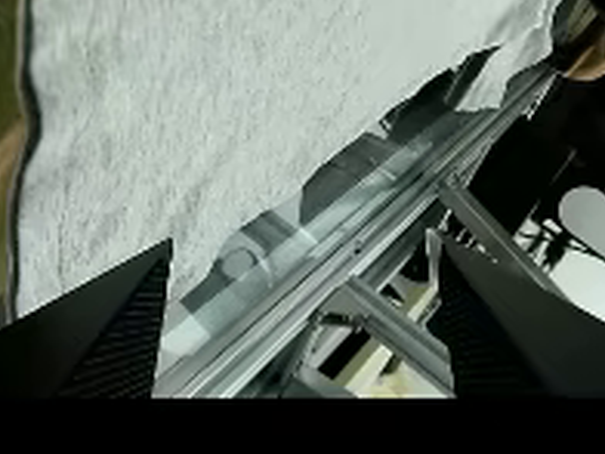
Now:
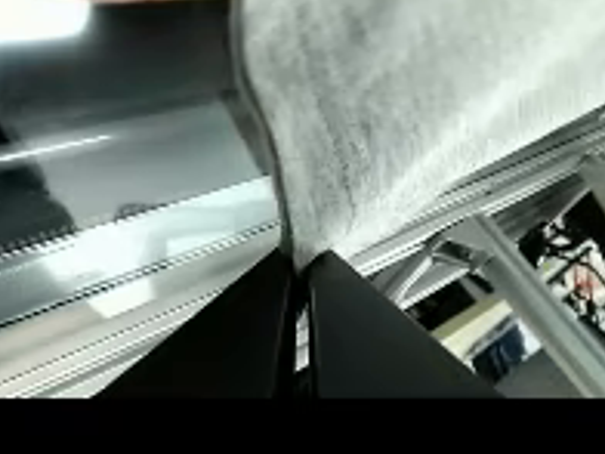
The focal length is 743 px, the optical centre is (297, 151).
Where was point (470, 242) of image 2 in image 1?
[346, 309]
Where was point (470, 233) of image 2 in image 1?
[344, 300]
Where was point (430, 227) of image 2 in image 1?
[309, 304]
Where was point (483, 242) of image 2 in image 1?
[356, 305]
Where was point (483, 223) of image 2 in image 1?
[354, 285]
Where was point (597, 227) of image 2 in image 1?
hidden
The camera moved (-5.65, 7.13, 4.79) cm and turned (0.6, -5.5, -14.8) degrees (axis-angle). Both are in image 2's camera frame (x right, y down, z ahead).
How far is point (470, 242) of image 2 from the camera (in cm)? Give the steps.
Match in image 1: (346, 309)
Lens distortion: small
Corrected for the turn = (346, 309) rotated by (-0.6, 5.5, 14.8) degrees = (374, 335)
Parallax in x = 374 − 470 = -96 px
Pixels from centre = 374 − 297 = 77 px
Depth = (focal length × move right − pixels from centre × move ahead) ÷ parallax = (743 × (-5.65) − 77 × 4.79) ÷ (-96) = (-4197.95 − 368.83) ÷ (-96) = -4566.78 ÷ (-96) = 47.6 cm
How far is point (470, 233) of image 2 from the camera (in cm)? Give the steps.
Match in image 1: (344, 300)
Lens distortion: small
Corrected for the turn = (344, 300) rotated by (-0.6, 5.5, 14.8) degrees = (374, 326)
Parallax in x = 374 − 470 = -96 px
Pixels from centre = 374 − 297 = 77 px
Depth = (focal length × move right − pixels from centre × move ahead) ÷ parallax = (743 × (-5.65) − 77 × 4.79) ÷ (-96) = (-4197.95 − 368.83) ÷ (-96) = -4566.78 ÷ (-96) = 47.6 cm
